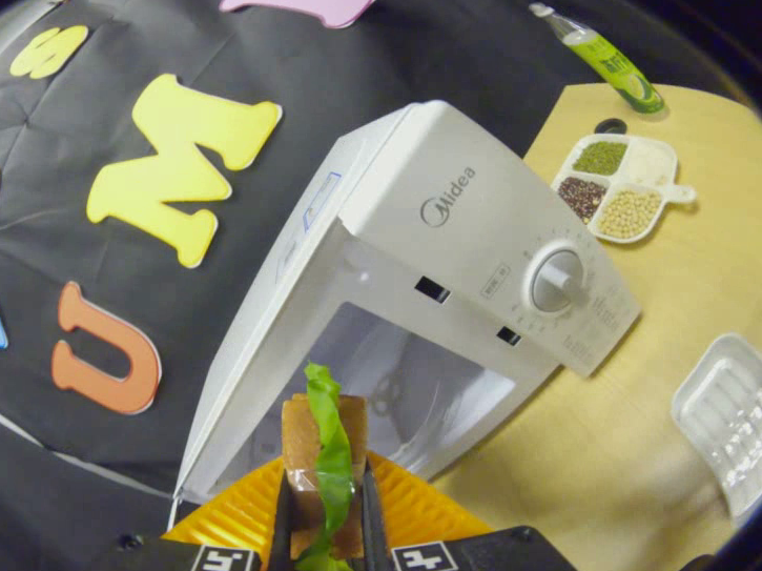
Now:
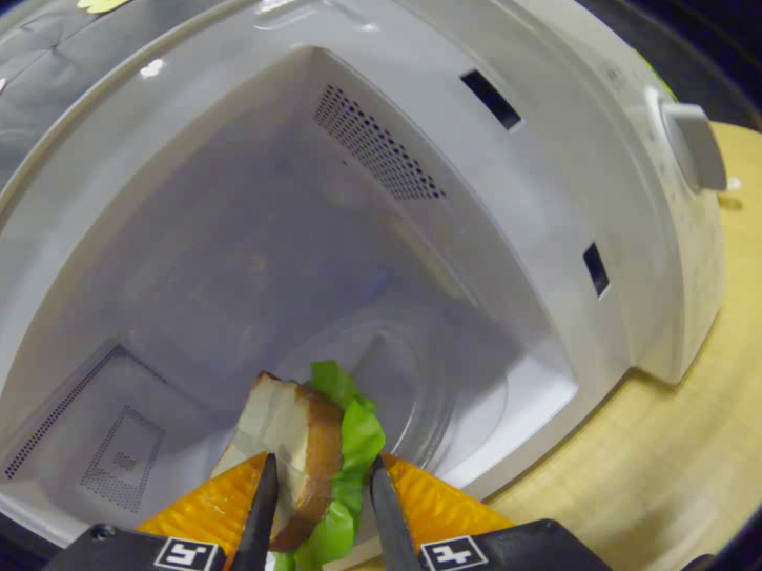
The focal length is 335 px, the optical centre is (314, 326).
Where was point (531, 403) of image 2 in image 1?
[494, 388]
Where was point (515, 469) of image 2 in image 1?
[492, 422]
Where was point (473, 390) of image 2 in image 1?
[467, 379]
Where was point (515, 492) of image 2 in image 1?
[499, 434]
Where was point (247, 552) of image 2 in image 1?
on the gripper
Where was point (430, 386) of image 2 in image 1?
[446, 374]
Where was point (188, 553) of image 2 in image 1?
on the gripper
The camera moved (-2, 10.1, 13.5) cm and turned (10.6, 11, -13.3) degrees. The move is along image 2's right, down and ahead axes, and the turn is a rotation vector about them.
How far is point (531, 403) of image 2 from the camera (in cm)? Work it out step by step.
In image 1: (494, 388)
Lens distortion: too large to triangulate
Estimated depth ≈ 13.5 cm
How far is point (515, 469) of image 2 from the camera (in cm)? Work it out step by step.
In image 1: (492, 422)
Lens distortion: too large to triangulate
Estimated depth ≈ 13.2 cm
